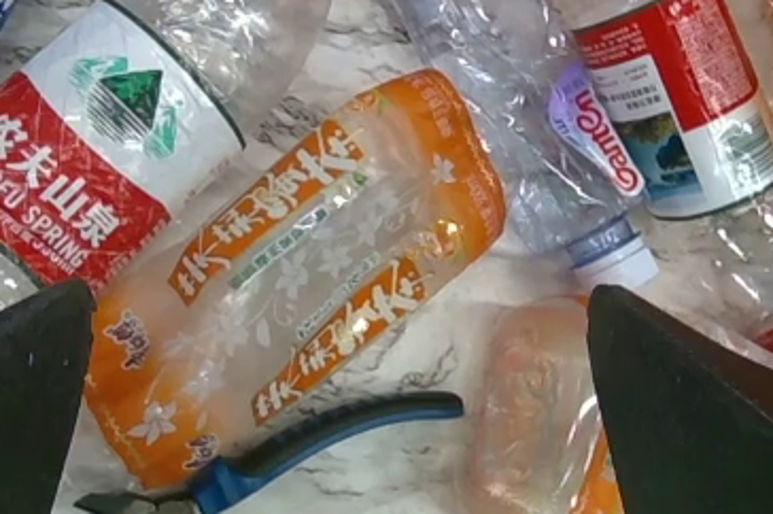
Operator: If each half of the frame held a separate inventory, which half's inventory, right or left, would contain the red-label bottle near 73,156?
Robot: left
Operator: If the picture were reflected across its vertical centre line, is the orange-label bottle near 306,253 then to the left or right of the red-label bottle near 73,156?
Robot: left
